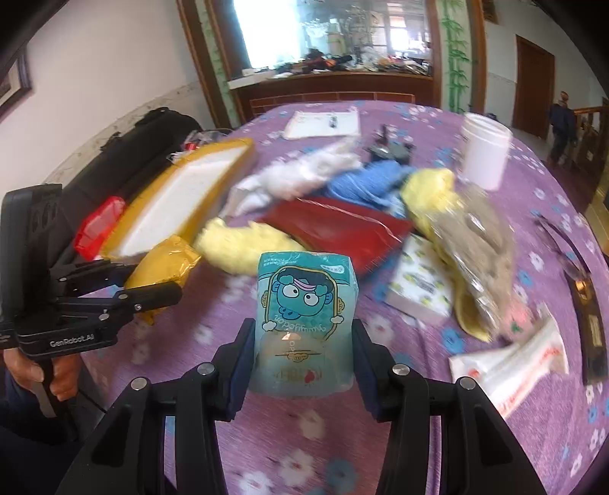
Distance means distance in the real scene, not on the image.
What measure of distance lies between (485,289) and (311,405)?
146 mm

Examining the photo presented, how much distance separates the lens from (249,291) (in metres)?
0.227

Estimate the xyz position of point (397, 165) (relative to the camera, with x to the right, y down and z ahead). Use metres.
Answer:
(0.108, -0.109, 0.229)

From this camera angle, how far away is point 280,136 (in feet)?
1.609

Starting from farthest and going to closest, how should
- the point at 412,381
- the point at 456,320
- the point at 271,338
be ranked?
1. the point at 456,320
2. the point at 271,338
3. the point at 412,381

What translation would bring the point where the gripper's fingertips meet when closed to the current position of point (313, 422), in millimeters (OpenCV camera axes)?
(8, 77, 10)

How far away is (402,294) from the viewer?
0.558 ft

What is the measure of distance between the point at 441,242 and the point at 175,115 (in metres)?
1.615

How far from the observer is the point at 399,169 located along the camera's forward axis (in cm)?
22.6

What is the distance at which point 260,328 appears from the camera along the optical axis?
0.105 meters

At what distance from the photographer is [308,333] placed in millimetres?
102

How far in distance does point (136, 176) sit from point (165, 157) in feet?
0.715

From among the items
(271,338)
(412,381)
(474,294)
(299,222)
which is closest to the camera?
(412,381)

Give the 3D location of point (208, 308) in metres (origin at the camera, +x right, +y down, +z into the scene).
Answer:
(-0.094, 0.047, 0.223)

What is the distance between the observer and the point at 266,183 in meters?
0.251

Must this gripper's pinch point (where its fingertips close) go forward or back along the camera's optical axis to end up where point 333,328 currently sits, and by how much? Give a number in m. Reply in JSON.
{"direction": "back", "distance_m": 0.024}

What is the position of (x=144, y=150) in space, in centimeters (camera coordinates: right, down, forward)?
(-89.1, -64.1, 99.5)

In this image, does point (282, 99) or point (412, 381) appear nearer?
point (412, 381)

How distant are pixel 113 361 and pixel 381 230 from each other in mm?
316

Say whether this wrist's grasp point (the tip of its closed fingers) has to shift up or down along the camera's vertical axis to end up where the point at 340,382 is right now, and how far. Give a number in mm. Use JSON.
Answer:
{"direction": "down", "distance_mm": 19}

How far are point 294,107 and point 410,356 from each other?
777 millimetres

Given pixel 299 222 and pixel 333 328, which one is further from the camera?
pixel 299 222

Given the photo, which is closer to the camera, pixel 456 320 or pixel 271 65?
pixel 456 320

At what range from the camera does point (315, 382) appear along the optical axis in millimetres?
95

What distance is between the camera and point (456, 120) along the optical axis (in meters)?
0.453

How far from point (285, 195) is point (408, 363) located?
0.203 metres

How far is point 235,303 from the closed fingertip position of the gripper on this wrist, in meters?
0.114
